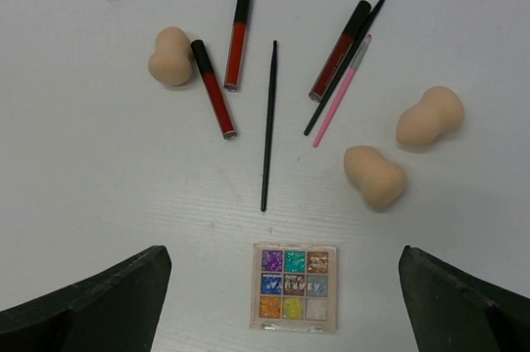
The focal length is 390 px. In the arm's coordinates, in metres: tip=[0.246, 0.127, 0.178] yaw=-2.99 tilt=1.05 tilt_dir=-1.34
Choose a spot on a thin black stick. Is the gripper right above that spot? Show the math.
Thin black stick: at (275, 50)
Spot straight below the gripper: (313, 265)
Gap right in the picture: about -0.032 m
Gap up in the picture: about 0.201 m
Picture right, in the arm's axes = (cos(yaw), sin(yaw)) = (cos(-2.99), sin(-2.99)) = (-0.989, -0.151)
Picture up, in the arm's axes = (-sin(yaw), cos(yaw)) = (0.151, -0.989)
Move = gap right * picture right + gap up * picture up = -0.032 * (-0.989, -0.151) + 0.201 * (0.151, -0.989) = (0.062, -0.194) m
Goal = tip + move = (0.246, 0.127) + (0.062, -0.194) = (0.308, -0.067) m
Length of the move = sqrt(0.062^2 + (-0.194)^2) = 0.204 m
Lined up (within 0.02 m)? 0.204 >= 0.02, so no
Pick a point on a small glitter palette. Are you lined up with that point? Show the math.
Small glitter palette: at (295, 276)
Spot straight below the gripper: (313, 265)
Gap right in the picture: about -0.014 m
Gap up in the picture: about -0.008 m
Picture right, in the arm's axes = (cos(yaw), sin(yaw)) = (cos(-2.99), sin(-2.99)) = (-0.989, -0.151)
Picture up, in the arm's axes = (-sin(yaw), cos(yaw)) = (0.151, -0.989)
Move = gap right * picture right + gap up * picture up = -0.014 * (-0.989, -0.151) + (-0.008) * (0.151, -0.989) = (0.013, 0.010) m
Goal = tip + move = (0.246, 0.127) + (0.013, 0.010) = (0.259, 0.137) m
Length of the move = sqrt(0.013^2 + 0.010^2) = 0.016 m
Lined up (within 0.02 m)? 0.016 < 0.02, so yes
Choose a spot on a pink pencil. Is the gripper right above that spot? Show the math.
Pink pencil: at (361, 50)
Spot straight below the gripper: (313, 265)
Gap right in the picture: about 0.048 m
Gap up in the picture: about 0.195 m
Picture right, in the arm's axes = (cos(yaw), sin(yaw)) = (cos(-2.99), sin(-2.99)) = (-0.989, -0.151)
Picture up, in the arm's axes = (-sin(yaw), cos(yaw)) = (0.151, -0.989)
Move = gap right * picture right + gap up * picture up = 0.048 * (-0.989, -0.151) + 0.195 * (0.151, -0.989) = (-0.018, -0.200) m
Goal = tip + move = (0.246, 0.127) + (-0.018, -0.200) = (0.228, -0.073) m
Length of the move = sqrt((-0.018)^2 + (-0.200)^2) = 0.201 m
Lined up (within 0.02 m)? 0.201 >= 0.02, so no
